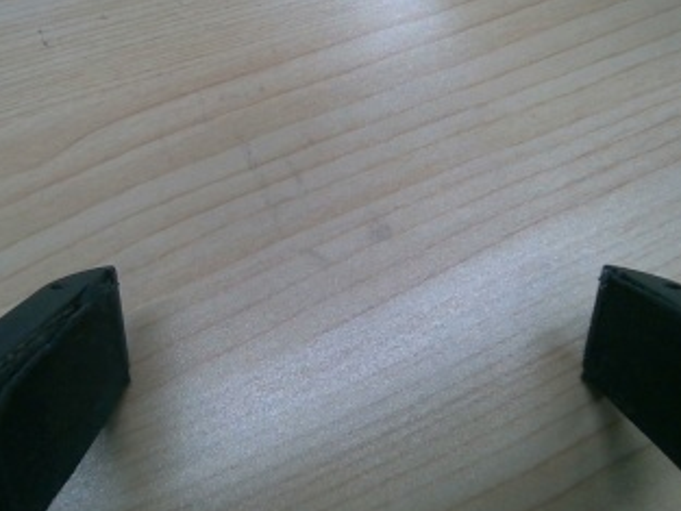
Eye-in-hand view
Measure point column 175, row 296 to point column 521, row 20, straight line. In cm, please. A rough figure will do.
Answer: The distance is about 13 cm.
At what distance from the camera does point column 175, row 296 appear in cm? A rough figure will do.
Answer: I'd estimate 10 cm.
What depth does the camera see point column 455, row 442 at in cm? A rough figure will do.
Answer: Looks like 9 cm.
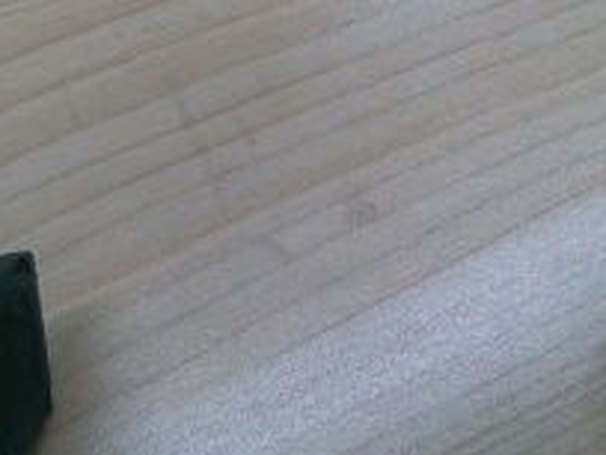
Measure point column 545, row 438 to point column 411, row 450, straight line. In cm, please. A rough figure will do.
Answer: The distance is about 2 cm.
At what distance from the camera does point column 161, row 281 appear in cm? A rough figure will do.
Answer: I'd estimate 11 cm.
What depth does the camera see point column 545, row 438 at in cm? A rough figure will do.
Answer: Looks like 9 cm.
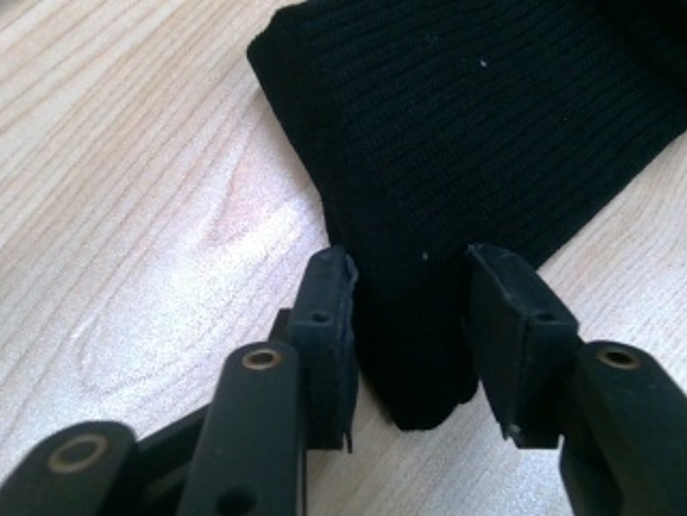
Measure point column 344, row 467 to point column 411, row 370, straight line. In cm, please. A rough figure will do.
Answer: The distance is about 3 cm.
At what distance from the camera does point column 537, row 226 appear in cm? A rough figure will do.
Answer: I'd estimate 10 cm.
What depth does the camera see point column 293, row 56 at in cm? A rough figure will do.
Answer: Looks like 9 cm.
